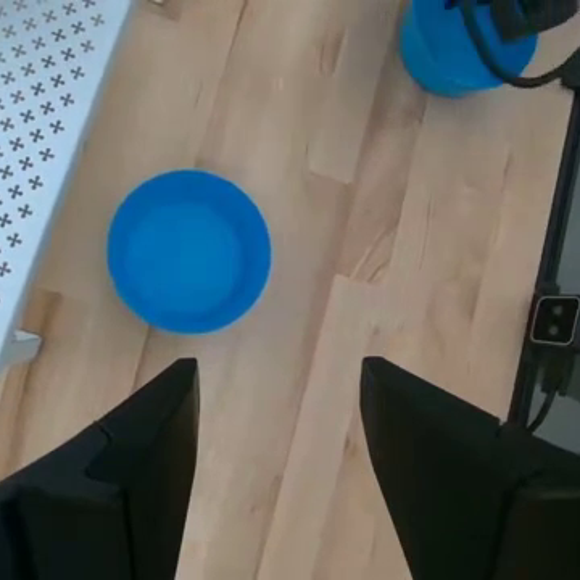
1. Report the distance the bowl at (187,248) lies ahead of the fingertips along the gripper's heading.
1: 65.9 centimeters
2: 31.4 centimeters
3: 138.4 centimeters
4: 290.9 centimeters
2
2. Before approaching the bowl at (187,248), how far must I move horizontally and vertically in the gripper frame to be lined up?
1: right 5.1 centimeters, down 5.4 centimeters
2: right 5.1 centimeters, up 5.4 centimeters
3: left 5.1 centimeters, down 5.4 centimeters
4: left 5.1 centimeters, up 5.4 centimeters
3
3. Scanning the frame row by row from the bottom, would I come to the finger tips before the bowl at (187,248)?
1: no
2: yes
2
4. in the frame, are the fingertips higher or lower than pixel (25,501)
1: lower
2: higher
2
